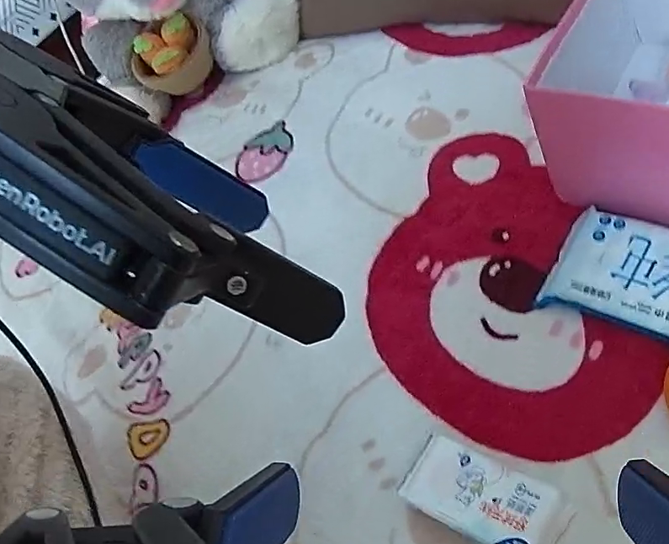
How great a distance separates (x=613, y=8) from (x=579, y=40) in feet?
0.25

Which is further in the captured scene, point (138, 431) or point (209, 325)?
point (209, 325)

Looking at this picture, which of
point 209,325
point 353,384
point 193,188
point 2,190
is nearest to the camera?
point 2,190

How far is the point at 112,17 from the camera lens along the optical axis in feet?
2.07

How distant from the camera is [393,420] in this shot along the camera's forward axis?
1.230 feet

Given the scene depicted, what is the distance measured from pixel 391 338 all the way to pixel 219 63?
0.45 m

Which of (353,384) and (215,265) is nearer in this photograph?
(215,265)

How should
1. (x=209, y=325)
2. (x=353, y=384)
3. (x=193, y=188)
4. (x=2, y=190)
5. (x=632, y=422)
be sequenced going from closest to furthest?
1. (x=2, y=190)
2. (x=193, y=188)
3. (x=632, y=422)
4. (x=353, y=384)
5. (x=209, y=325)

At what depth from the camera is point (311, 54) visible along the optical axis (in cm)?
69.6

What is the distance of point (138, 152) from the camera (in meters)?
0.22

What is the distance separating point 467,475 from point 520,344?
0.10 m

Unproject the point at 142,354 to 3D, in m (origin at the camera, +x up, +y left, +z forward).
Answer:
(-0.065, 0.160, 0.499)

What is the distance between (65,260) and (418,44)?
563mm

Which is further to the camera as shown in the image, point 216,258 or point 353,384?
point 353,384

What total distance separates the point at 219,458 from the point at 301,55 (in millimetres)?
482

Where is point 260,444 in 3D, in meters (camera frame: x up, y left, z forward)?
(-0.112, 0.051, 0.401)

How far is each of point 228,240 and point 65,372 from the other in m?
0.44

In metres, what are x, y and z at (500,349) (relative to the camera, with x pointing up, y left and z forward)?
(-0.048, -0.103, 0.377)

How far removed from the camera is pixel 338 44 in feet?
2.25

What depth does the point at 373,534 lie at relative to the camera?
1.091 ft

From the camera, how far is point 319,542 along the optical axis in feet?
1.12

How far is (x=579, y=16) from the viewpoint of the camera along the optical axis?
0.39 m

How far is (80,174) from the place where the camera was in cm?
12.5
